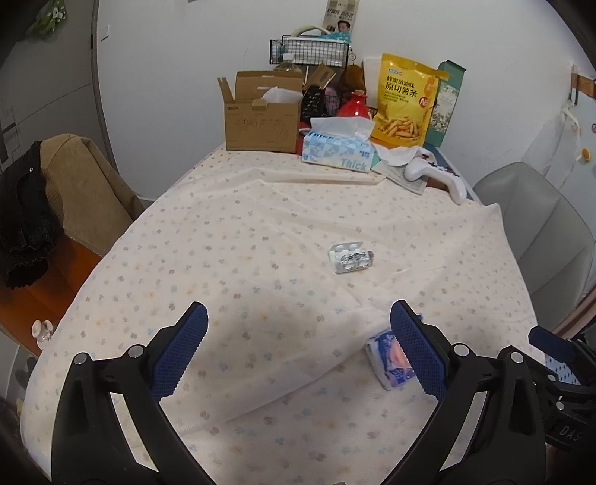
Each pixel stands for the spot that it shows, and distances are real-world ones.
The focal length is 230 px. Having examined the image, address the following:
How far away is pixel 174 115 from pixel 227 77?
0.366 m

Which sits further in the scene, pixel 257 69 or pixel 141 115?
pixel 141 115

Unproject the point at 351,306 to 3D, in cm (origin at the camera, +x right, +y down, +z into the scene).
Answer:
(5.6, 7.0, 22.9)

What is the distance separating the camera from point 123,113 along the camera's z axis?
0.928 metres

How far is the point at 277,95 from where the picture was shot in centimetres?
39.8

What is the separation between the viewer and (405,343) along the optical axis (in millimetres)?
90

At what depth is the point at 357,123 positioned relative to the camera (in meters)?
0.402

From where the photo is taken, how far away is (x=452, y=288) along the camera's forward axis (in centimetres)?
25.3

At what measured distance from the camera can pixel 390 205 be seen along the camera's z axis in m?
0.367

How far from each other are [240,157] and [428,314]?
44.1 centimetres

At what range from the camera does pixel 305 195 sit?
0.364 m

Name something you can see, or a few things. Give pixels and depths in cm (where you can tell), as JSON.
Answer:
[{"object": "grey chair", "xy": [540, 231]}, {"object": "yellow snack bag", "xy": [404, 101], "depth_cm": 52.9}, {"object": "cardboard box", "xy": [261, 123], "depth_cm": 43.4}, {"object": "white game controller", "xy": [436, 175], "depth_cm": 42.5}, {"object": "tissue pack", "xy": [387, 362], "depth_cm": 17.0}, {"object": "brown chair", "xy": [82, 187]}]

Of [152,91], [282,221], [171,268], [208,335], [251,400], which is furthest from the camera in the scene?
[152,91]

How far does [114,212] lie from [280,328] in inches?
15.36

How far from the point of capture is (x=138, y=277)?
0.741 feet

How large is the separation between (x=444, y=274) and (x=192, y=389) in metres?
0.318

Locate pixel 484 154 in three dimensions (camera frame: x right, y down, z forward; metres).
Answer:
(0.837, -0.379, 0.720)

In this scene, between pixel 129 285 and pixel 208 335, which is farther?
pixel 129 285
